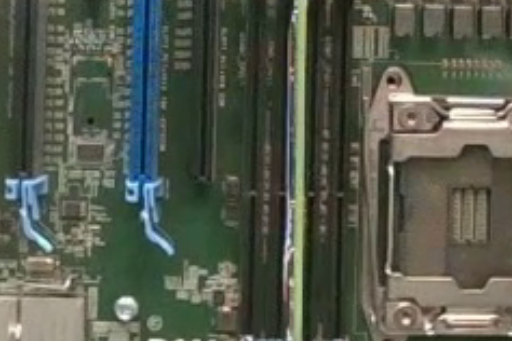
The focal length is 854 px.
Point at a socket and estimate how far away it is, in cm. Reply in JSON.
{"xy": [469, 210], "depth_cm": 30.1}
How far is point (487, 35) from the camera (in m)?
0.303
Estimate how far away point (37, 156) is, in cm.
29.7
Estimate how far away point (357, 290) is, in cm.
29.9
